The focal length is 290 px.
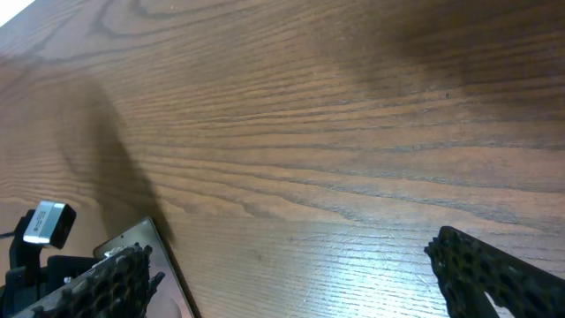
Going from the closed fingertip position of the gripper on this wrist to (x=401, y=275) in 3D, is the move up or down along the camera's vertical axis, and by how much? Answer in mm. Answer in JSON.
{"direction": "down", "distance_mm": 47}

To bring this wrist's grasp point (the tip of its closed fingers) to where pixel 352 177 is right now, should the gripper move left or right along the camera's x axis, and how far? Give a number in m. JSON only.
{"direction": "right", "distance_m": 0.055}

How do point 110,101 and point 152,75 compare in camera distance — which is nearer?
point 152,75

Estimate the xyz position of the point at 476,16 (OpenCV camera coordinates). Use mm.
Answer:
(122, -88, 176)

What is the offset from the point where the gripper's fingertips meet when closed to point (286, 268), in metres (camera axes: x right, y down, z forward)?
(0.006, 0.059, 0.150)

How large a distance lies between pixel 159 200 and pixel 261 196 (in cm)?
14.1

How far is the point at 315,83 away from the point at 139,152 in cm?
23.5

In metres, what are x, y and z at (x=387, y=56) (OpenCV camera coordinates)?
(0.076, -0.072, 0.201)

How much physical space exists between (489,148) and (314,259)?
14.5cm

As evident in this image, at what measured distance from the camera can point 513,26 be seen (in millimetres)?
166

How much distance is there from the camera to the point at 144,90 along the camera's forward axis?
33.8 centimetres

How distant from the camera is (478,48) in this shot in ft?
0.574

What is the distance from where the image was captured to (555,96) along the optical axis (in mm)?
158

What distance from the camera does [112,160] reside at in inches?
14.72

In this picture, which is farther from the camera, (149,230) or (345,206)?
(149,230)

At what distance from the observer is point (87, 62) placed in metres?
0.402

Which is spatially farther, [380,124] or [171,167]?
[171,167]

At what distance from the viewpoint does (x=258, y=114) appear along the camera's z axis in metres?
0.258

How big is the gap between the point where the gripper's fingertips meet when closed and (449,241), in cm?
5.3

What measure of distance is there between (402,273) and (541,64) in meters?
0.152

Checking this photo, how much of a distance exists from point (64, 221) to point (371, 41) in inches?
13.63

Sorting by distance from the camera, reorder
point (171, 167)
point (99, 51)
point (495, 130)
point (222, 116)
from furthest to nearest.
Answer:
point (99, 51) → point (171, 167) → point (222, 116) → point (495, 130)

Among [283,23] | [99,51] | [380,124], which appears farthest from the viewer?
[99,51]

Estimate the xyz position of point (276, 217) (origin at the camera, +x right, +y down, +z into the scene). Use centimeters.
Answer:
(-0.3, 5.2, 24.9)

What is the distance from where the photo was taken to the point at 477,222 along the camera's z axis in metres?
0.176

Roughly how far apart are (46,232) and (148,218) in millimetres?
93

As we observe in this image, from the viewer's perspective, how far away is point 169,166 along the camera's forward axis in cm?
31.7
